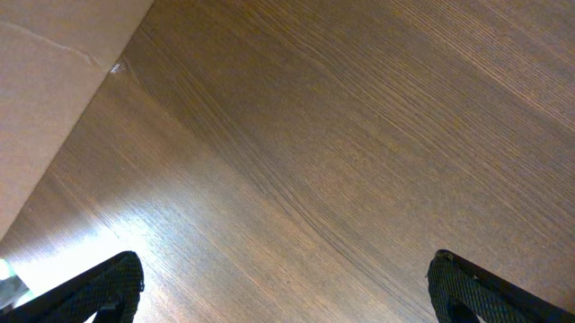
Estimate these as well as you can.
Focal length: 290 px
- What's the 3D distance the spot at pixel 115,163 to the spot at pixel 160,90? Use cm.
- about 13.2 cm
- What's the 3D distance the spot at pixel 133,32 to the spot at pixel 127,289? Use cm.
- about 44.8 cm
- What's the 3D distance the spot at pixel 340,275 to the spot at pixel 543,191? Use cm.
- about 24.6 cm
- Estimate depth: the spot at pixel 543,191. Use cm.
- about 31.6 cm
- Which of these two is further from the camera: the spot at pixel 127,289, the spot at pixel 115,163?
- the spot at pixel 115,163
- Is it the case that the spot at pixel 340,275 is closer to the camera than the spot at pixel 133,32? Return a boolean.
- true
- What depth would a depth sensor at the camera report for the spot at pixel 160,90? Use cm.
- about 41.8 cm
